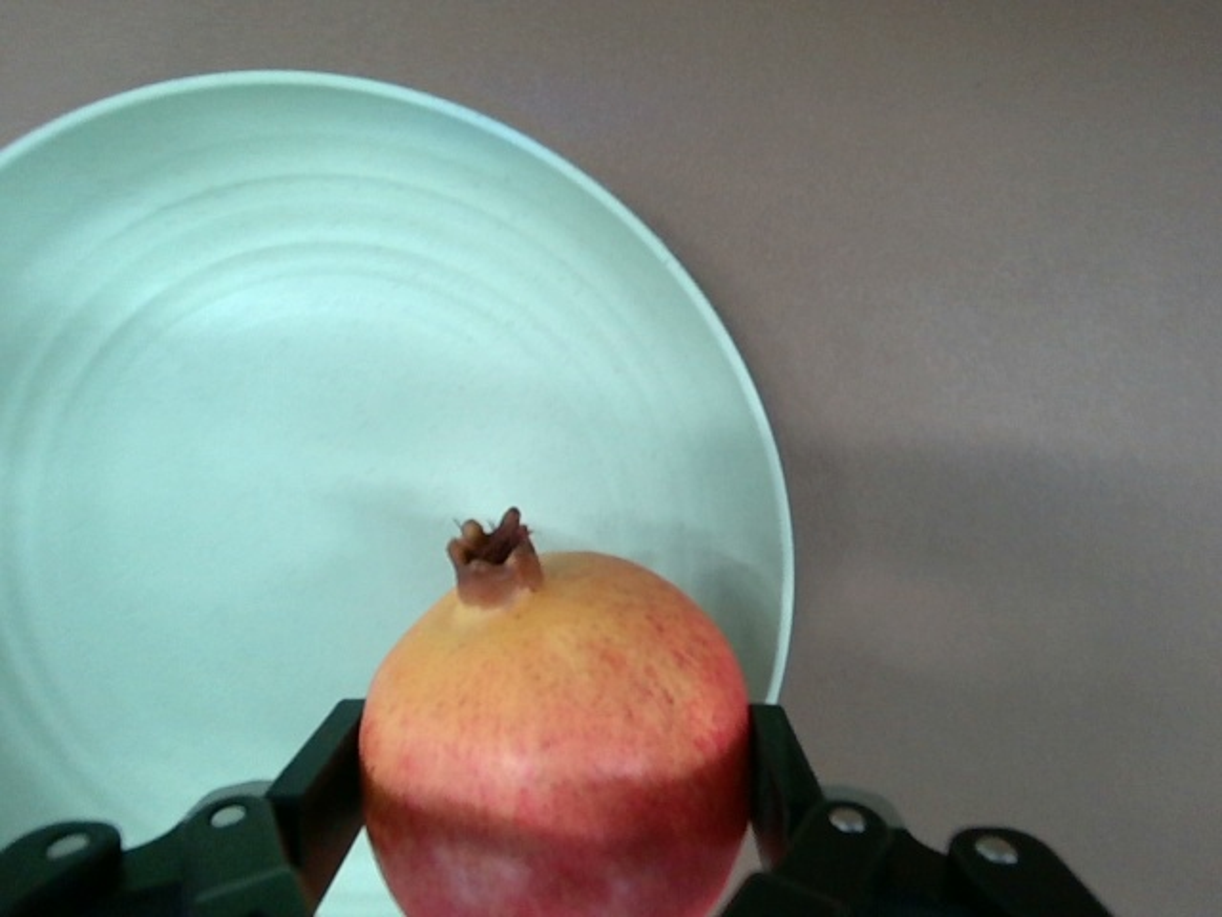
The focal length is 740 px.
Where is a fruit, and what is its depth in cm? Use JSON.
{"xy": [554, 725], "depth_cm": 11.2}
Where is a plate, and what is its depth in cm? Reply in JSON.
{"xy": [319, 319], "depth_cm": 18.4}
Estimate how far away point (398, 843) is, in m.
0.116
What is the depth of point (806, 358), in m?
0.188
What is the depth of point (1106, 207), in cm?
18.3
